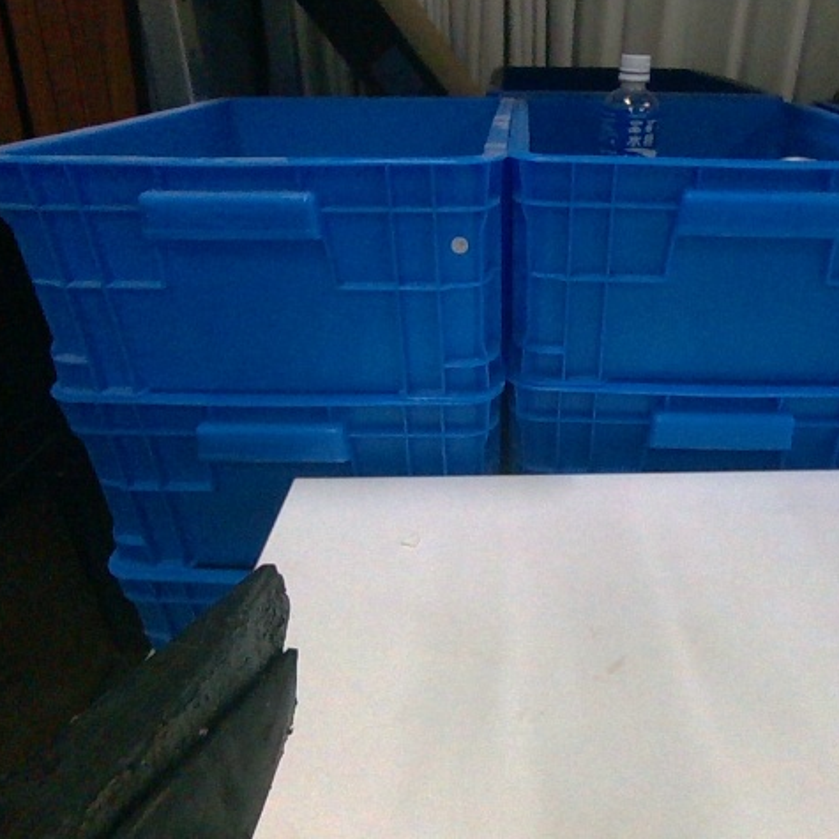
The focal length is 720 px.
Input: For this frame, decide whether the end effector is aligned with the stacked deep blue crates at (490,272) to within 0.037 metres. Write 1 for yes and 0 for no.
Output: 0
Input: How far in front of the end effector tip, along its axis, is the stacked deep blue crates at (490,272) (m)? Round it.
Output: 0.38
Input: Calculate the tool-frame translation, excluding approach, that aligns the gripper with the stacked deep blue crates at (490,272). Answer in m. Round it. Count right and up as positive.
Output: (-0.03, -0.08)
